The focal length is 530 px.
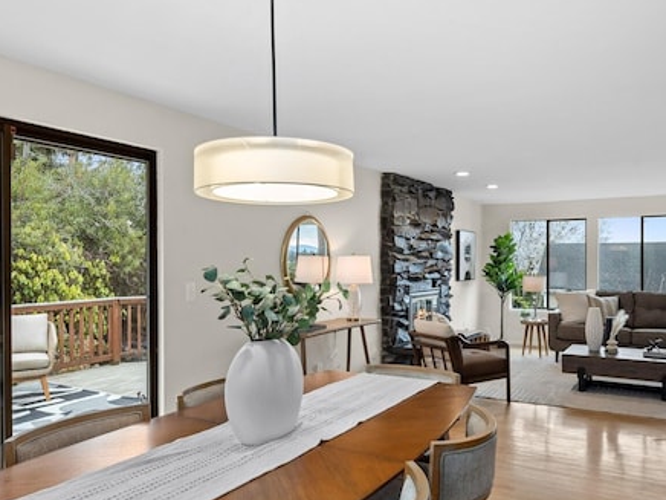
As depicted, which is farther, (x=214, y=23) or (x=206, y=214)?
(x=206, y=214)

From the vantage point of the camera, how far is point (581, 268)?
8241 mm

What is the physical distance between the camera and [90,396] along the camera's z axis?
131 inches

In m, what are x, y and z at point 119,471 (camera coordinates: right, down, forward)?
(-0.60, 0.63, 1.48)

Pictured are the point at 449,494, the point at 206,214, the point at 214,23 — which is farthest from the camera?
the point at 206,214

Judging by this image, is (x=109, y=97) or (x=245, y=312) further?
(x=109, y=97)

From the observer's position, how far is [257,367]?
5.52 ft

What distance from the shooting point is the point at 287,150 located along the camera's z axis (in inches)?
64.4

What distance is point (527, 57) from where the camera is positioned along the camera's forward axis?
263 centimetres

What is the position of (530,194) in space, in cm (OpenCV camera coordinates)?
(292, -80, 766)

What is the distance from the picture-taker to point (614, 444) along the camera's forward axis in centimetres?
373

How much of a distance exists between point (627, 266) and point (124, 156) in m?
7.44

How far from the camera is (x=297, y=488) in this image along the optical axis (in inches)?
53.9

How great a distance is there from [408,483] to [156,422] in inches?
43.0

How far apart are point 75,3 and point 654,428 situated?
4.73 metres

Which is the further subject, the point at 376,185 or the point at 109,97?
the point at 376,185

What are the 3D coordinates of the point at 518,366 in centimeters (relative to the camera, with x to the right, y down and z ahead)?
(239, 149, 662)

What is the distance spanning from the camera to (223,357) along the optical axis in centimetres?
392

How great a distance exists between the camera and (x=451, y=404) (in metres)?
2.18

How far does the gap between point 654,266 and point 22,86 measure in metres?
8.14

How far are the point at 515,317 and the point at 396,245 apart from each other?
3.74 m

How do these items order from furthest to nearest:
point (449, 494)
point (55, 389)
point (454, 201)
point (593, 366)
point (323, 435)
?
point (454, 201), point (593, 366), point (55, 389), point (323, 435), point (449, 494)

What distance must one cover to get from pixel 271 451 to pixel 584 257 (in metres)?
7.84
